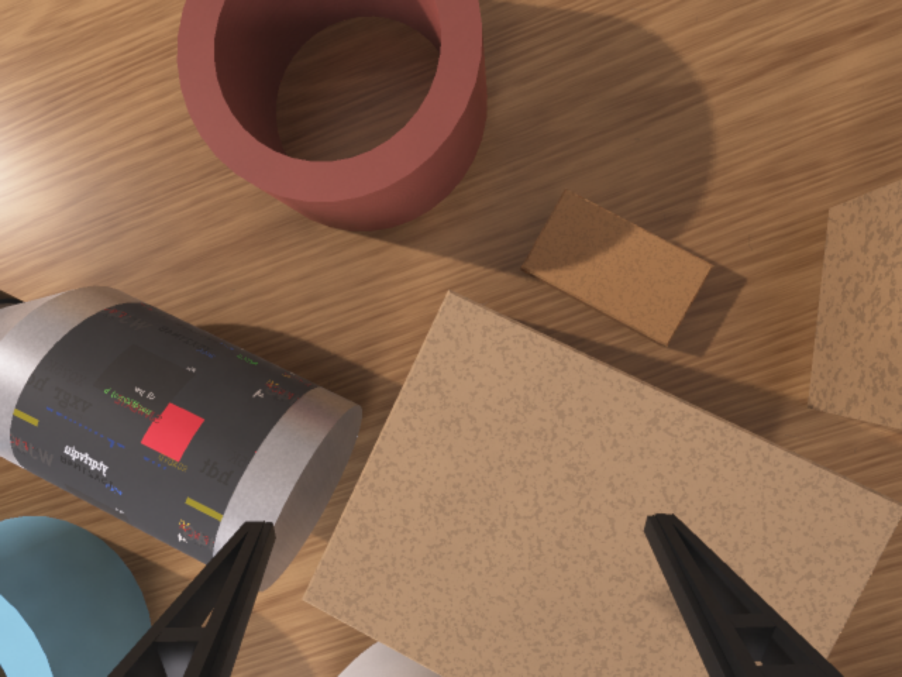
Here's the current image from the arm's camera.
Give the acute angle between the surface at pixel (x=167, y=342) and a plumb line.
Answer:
approx. 28 deg
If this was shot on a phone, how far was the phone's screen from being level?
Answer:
approx. 6 deg
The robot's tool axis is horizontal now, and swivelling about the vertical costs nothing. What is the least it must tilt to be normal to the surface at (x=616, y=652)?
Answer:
approx. 90 deg
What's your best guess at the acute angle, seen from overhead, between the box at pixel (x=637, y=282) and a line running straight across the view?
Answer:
approx. 29 deg
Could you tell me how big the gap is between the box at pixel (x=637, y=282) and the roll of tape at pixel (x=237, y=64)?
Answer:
approx. 3.8 centimetres
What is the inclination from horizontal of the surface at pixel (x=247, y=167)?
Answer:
approx. 0 deg
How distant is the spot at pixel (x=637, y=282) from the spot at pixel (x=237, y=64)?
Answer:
approx. 16.7 centimetres
